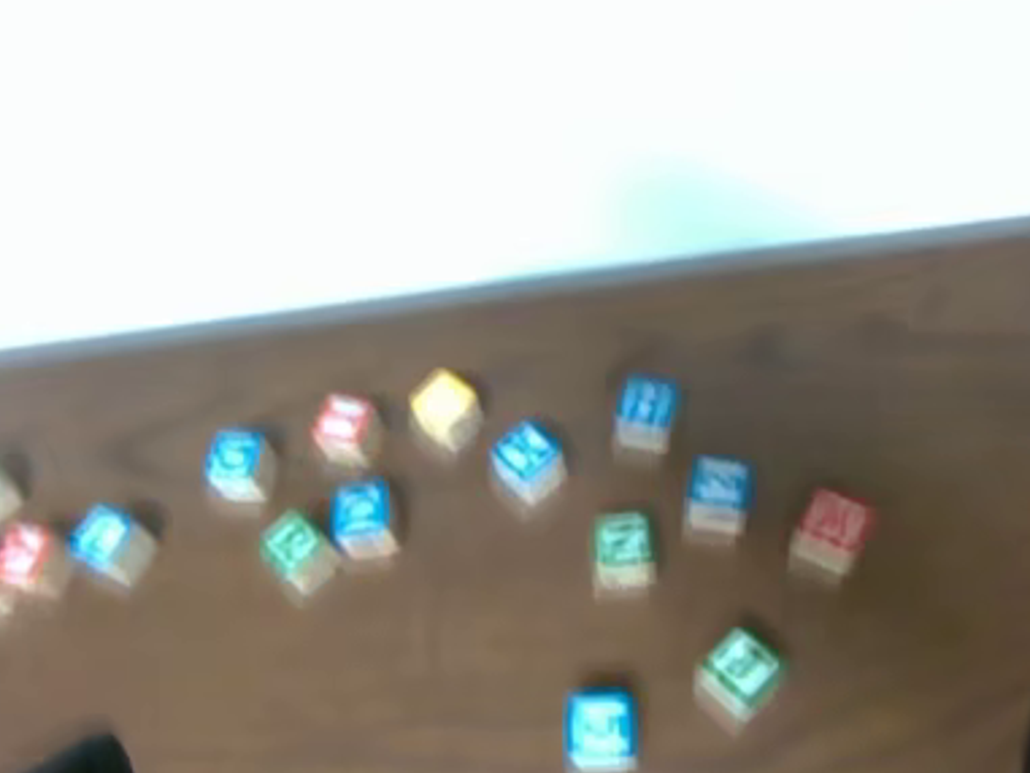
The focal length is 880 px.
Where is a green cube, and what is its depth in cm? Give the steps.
Position in the image: (739, 677)
Edge pixels: (711, 650), (763, 702)
Size in pixels = √((763 − 711)² + (702 − 650)²) = 74 px
True size ≈ 3.4 cm
Depth = focal length × true size / size in pixels = 880 × 3.4 / 74 = 40.4 cm
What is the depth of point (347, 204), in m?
0.548
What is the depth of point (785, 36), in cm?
46.6
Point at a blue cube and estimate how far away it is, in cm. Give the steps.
Position in the image: (601, 706)
Edge pixels: (569, 732), (636, 732)
Size in pixels = 636 − 569 = 67 px
True size ≈ 3.2 cm
Depth = focal length × true size / size in pixels = 880 × 3.2 / 67 = 42.0 cm
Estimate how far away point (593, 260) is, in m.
0.603
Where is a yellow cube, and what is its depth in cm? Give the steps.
Position in the image: (444, 398)
Edge pixels: (419, 387), (475, 434)
Size in pixels = √((475 − 419)² + (434 − 387)²) = 73 px
True size ≈ 4.4 cm
Depth = focal length × true size / size in pixels = 880 × 4.4 / 73 = 53.0 cm
